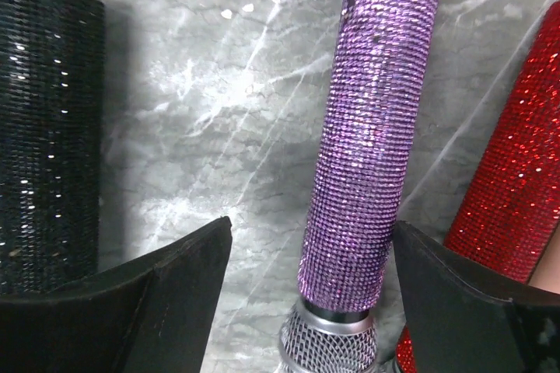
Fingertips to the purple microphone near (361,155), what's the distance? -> 4.0 cm
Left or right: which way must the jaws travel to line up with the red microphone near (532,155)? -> right
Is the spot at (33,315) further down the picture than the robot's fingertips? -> yes
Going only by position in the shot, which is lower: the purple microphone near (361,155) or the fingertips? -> the fingertips
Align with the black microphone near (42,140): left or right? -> left
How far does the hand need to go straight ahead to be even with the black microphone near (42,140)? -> 2.4 cm
